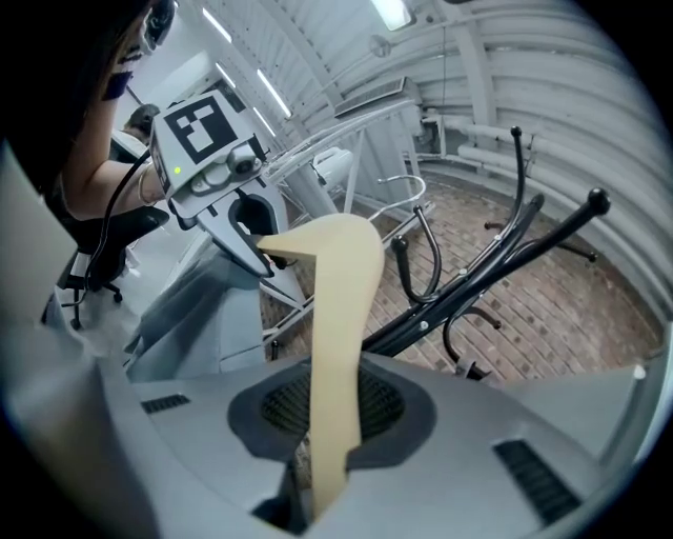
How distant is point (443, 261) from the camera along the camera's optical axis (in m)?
0.738

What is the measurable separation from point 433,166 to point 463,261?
42.22 inches

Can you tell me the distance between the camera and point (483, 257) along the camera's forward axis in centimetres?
19.1

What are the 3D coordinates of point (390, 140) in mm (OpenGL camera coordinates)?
(241, 588, -583)

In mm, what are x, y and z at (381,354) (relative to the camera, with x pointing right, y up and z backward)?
(66, -128, -221)

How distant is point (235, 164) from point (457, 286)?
0.309 m

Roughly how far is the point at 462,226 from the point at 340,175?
0.755 metres

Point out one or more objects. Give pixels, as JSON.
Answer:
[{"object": "coat rack", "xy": [494, 267]}]

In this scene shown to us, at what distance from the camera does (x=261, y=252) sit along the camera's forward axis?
0.532 ft

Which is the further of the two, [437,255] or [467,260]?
[467,260]

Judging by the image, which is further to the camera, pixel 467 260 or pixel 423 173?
pixel 423 173

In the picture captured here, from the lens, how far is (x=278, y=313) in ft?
3.492

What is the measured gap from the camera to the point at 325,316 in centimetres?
9.2

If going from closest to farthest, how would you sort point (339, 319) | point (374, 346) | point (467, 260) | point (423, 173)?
point (339, 319)
point (374, 346)
point (467, 260)
point (423, 173)

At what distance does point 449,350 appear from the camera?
18.0 cm

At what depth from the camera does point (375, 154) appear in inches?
29.18

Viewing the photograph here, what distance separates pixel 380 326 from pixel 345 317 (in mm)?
707

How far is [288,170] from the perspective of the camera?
45.2cm
